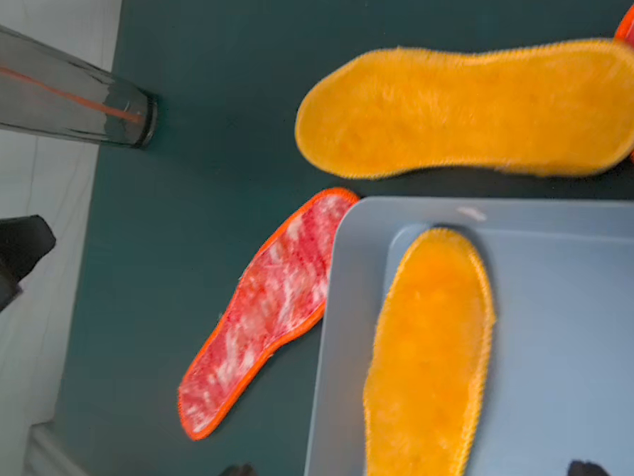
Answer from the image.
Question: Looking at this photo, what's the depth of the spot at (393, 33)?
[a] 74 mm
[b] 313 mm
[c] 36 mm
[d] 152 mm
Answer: [b]

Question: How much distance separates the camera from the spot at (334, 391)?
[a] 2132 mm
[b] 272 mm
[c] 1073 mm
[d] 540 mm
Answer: [b]

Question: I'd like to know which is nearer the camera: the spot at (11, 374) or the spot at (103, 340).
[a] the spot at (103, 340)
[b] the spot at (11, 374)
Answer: [a]

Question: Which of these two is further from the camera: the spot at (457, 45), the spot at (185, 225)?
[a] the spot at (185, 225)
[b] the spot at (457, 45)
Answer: [a]

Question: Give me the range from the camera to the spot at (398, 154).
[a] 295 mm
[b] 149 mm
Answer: [a]

